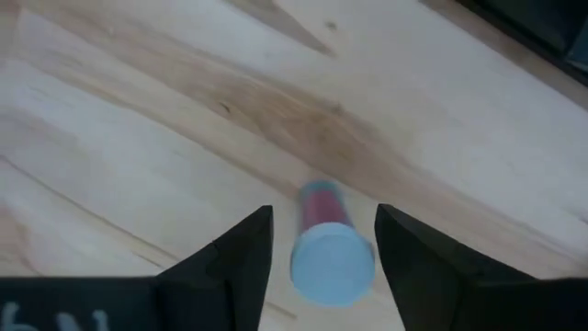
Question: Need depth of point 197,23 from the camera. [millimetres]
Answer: 134 mm

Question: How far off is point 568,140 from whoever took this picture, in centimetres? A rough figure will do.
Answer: 15 cm

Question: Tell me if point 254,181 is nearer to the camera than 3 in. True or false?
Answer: false

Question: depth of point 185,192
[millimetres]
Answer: 151 mm

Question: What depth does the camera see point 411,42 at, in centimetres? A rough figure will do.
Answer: 14 cm

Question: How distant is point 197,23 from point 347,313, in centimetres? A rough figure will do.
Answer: 17 cm

